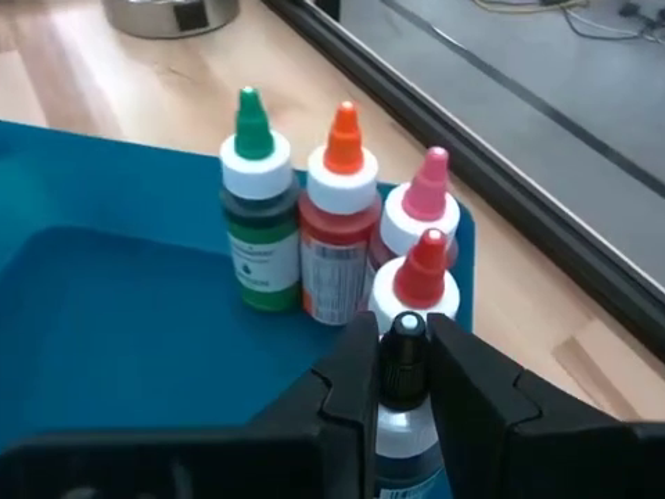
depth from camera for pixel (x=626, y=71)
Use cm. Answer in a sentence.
The z-distance from the camera to pixel (x=626, y=71) is 200.9 cm.
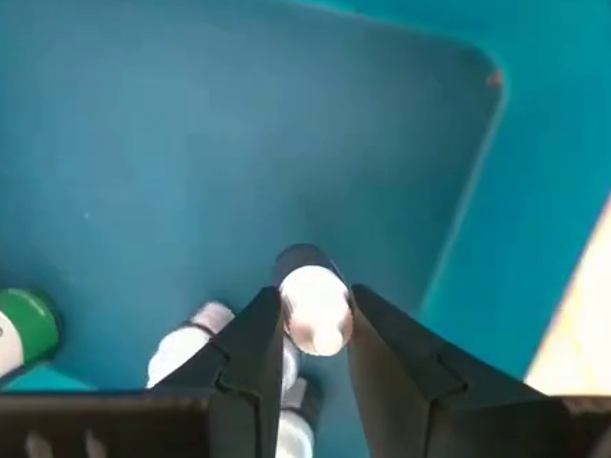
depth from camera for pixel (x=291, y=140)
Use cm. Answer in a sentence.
The z-distance from the camera to pixel (x=291, y=140) is 15.3 cm.
